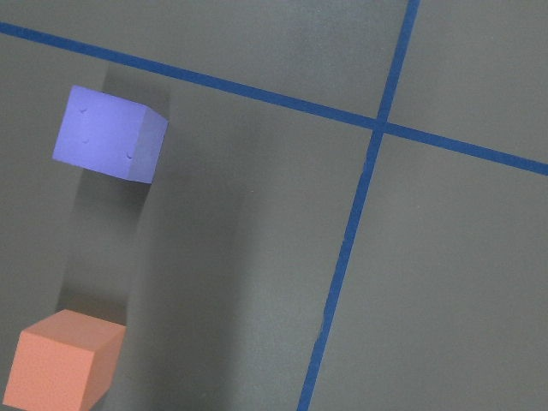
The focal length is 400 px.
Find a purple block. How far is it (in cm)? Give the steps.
Position in the image: (111, 134)
Edge pixels: (63, 121), (159, 149)
Apparent size = sqrt((159 - 63)^2 + (149 - 121)^2) = 100 px
Physical size ≈ 7.9 cm
Depth = focal length * physical size / apparent size = 400 * 7.9 / 100 = 31.6 cm
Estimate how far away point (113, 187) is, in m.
0.368
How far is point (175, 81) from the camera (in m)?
0.366
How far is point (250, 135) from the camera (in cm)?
36.6
